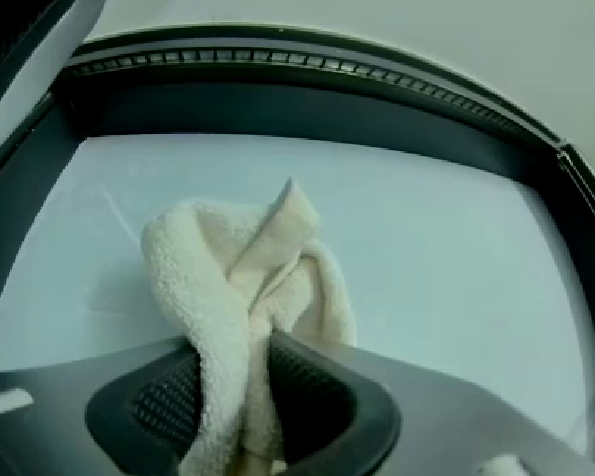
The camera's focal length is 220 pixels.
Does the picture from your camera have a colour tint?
Yes, a slight blue-green tint
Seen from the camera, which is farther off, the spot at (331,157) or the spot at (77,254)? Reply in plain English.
That would be the spot at (331,157).
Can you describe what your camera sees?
A crumpled cream towel-like cloth is between my two dark, textured gripper fingers. Below it is a pale, smooth surface enclosed by dark walls, with a ridged strip along the far edge. A plain light surface is visible beyond the far wall.
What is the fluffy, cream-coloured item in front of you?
A cloth or small towel
